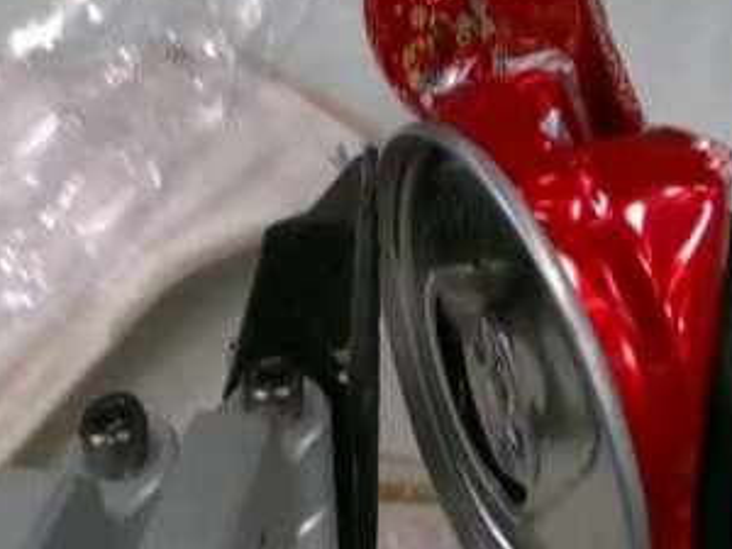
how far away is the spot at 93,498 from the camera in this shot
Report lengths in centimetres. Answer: 8.4
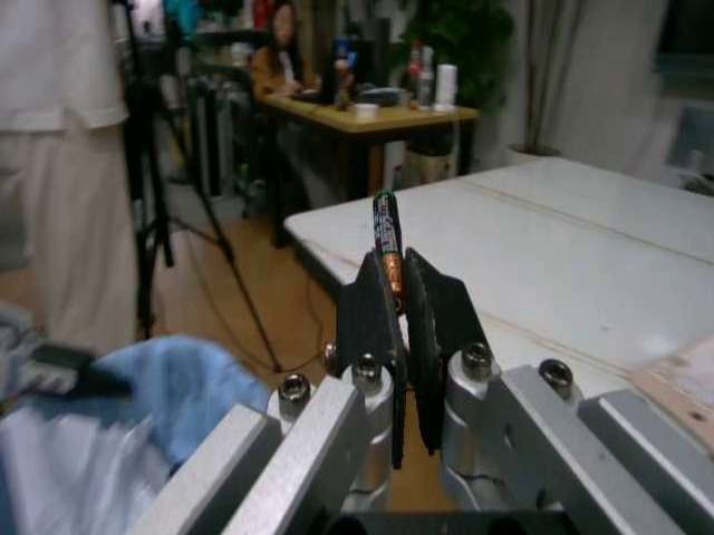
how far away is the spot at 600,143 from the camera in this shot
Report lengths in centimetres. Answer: 229.8
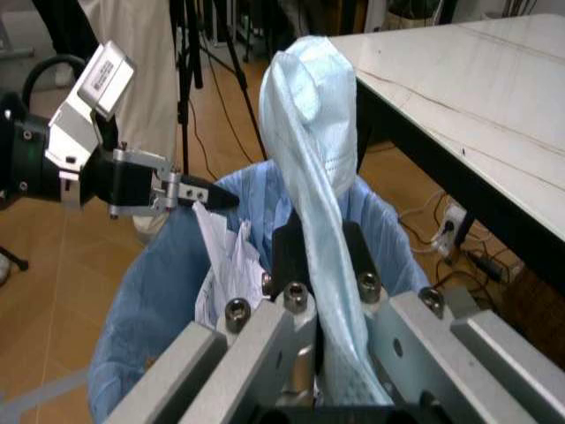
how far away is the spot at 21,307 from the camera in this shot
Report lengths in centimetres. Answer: 111.1
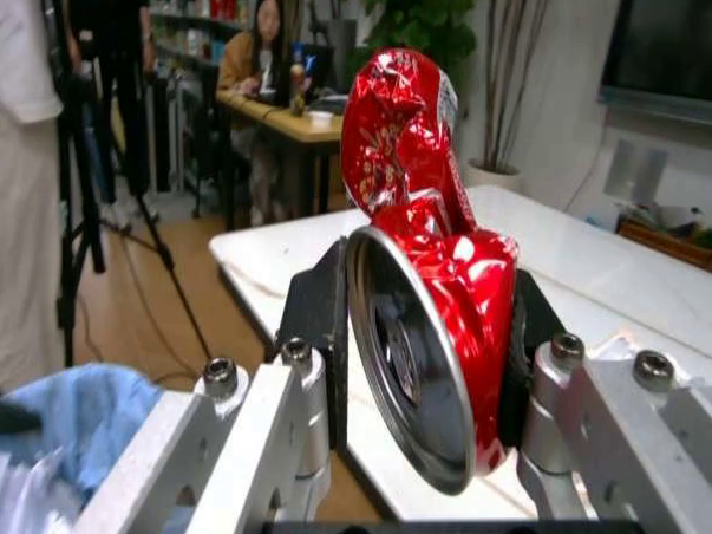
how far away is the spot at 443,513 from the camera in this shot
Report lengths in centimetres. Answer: 29.9
